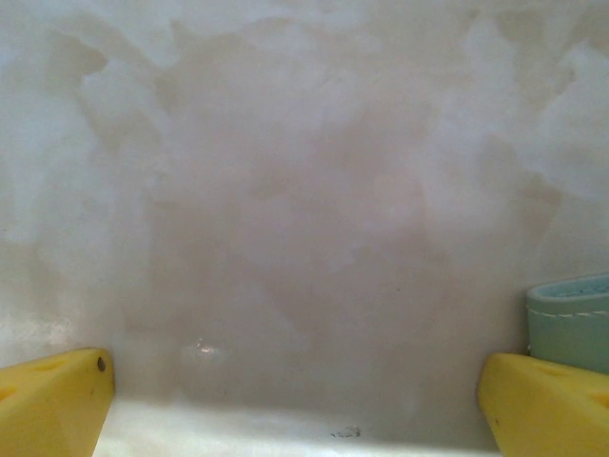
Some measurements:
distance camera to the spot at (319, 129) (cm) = 8.4
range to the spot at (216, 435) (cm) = 9.7
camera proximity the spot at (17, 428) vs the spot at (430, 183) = spot at (17, 428)
